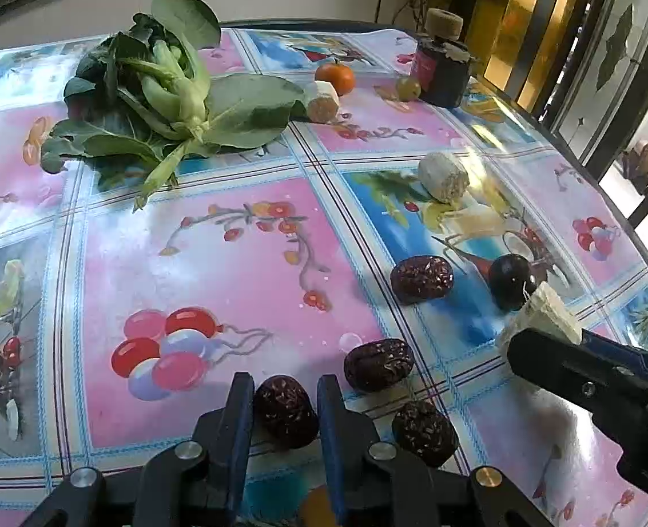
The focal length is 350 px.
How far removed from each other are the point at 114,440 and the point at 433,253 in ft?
0.521

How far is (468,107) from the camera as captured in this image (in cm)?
29.0

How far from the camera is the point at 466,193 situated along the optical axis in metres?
0.204

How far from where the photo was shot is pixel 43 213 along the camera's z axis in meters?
0.148

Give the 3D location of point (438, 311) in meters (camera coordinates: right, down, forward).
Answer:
(0.050, 0.020, 0.147)

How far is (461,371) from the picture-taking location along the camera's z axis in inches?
5.19

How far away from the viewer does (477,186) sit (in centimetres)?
21.0

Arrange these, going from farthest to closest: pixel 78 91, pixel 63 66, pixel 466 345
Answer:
pixel 63 66 > pixel 78 91 > pixel 466 345

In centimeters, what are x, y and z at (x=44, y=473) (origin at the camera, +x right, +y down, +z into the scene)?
(-9.7, 7.3, 7.8)

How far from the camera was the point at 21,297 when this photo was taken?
0.383 ft

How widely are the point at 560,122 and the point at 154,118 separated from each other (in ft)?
7.082

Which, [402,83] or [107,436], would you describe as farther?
[402,83]

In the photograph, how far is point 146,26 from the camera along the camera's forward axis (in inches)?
8.12

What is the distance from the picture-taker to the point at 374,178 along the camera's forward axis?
7.72 inches

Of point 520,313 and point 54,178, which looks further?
point 54,178

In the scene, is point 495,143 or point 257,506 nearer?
point 257,506

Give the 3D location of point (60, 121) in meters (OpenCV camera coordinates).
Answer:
(-0.186, -0.110, 0.189)

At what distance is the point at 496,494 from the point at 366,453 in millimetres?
31

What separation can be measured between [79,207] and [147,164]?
0.046m

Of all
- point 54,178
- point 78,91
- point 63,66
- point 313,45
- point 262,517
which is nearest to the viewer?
point 262,517

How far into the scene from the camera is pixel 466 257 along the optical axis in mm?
170

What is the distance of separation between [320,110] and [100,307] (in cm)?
17.7

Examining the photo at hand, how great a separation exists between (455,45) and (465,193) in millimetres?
163
